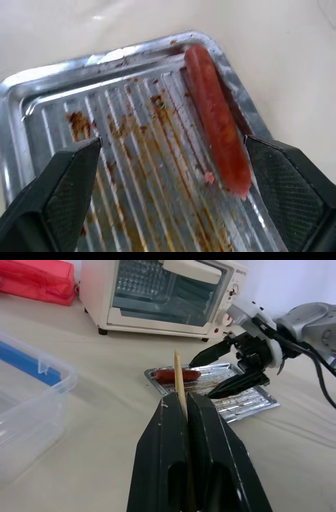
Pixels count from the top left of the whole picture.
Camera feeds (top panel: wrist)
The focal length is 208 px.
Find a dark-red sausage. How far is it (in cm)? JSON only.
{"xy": [217, 118], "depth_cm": 13.3}
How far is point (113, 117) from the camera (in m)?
0.143
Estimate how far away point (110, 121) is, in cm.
14.2
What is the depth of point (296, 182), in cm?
6.4
